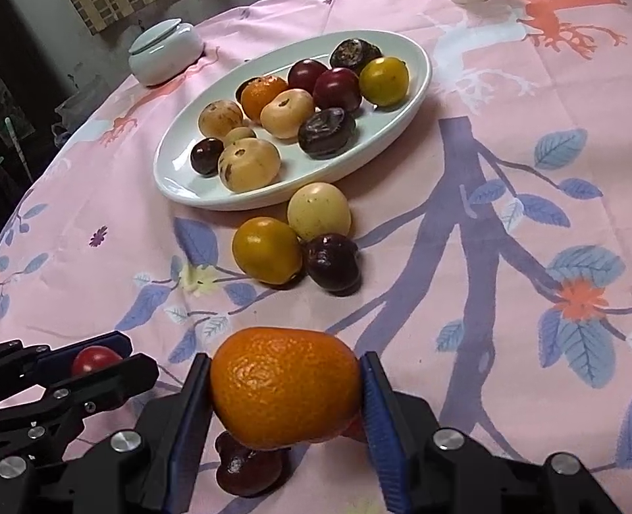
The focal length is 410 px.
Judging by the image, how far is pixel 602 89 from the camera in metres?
0.232

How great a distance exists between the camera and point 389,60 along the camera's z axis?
0.285 metres

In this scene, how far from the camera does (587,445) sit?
12.0cm

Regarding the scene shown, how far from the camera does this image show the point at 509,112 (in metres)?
0.259

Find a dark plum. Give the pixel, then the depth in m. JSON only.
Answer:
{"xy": [249, 472], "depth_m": 0.150}

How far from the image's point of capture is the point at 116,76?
1419 millimetres

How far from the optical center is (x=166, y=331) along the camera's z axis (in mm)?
244

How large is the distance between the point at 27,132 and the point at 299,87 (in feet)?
5.602

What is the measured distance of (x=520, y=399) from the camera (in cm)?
14.7

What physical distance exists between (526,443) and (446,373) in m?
0.050

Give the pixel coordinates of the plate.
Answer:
(182, 180)

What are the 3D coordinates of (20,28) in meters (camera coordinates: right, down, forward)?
(-1.242, -0.994, 1.175)

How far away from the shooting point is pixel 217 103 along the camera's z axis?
0.349 metres

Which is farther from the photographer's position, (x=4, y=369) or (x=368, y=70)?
(x=368, y=70)

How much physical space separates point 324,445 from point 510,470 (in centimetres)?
11.2

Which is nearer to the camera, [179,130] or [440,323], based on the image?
[440,323]

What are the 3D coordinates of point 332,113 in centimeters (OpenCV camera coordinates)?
(1.3, -10.6, 28.7)

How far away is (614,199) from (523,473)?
0.620 ft
